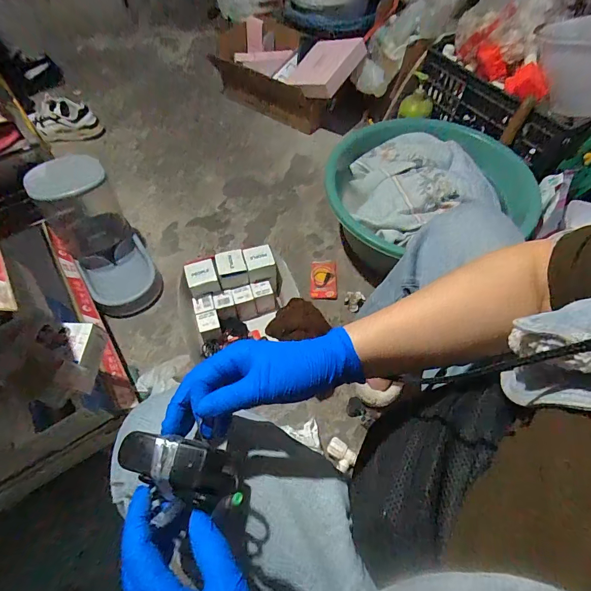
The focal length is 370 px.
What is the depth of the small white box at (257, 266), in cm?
87.5
